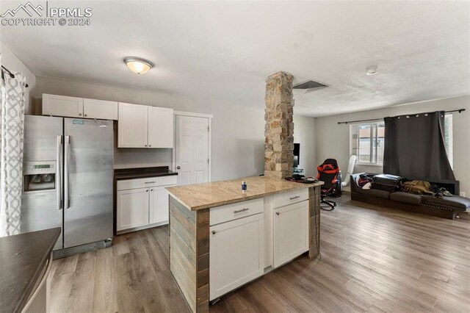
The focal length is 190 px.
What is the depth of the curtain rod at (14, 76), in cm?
191.2
